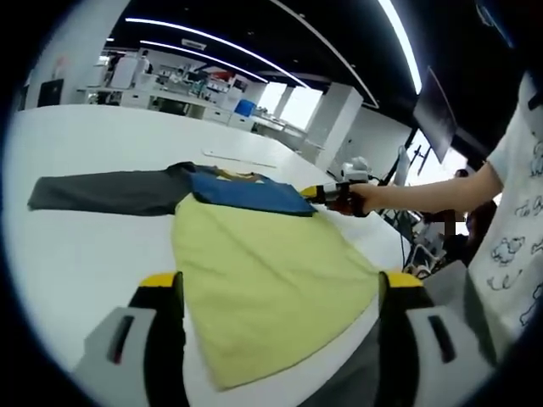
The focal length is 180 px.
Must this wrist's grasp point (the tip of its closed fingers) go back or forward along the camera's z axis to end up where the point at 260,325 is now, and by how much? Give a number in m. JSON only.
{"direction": "forward", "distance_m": 0.036}

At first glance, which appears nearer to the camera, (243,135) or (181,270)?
(181,270)

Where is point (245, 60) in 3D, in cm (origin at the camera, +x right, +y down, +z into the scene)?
(-122.8, -504.6, 498.9)

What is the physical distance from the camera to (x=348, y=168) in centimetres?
46.4

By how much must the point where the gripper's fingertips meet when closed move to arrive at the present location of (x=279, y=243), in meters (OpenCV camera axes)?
(0.003, 0.027, 0.177)

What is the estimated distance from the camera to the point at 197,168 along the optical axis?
0.381m

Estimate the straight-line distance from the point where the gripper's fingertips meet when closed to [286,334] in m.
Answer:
0.109

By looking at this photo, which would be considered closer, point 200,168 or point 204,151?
point 200,168

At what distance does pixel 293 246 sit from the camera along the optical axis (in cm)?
31.4

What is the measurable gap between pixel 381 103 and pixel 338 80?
1378mm

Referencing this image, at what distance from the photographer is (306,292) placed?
23.0 cm

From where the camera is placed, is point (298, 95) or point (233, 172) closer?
point (233, 172)

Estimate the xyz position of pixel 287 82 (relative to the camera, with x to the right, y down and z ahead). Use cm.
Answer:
(29.4, -433.3, 564.2)

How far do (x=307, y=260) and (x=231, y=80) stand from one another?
7.536 meters

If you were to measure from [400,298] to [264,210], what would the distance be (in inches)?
12.83

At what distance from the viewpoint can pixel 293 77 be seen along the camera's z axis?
16.562 ft

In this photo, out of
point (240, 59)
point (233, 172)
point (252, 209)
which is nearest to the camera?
point (252, 209)

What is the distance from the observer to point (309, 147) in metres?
4.017

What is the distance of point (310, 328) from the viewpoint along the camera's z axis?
0.577ft

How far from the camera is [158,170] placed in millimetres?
313

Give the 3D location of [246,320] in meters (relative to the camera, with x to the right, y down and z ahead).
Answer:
(-0.036, 0.131, 0.159)

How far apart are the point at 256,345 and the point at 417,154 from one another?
7.277ft

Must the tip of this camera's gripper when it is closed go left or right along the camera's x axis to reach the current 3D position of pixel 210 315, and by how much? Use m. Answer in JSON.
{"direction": "left", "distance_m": 0.068}

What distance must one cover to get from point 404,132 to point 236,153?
5.281m

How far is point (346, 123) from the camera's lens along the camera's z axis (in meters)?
4.321

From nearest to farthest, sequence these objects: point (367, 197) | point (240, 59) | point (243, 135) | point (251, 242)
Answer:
1. point (251, 242)
2. point (367, 197)
3. point (243, 135)
4. point (240, 59)

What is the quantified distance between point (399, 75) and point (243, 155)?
370.2cm
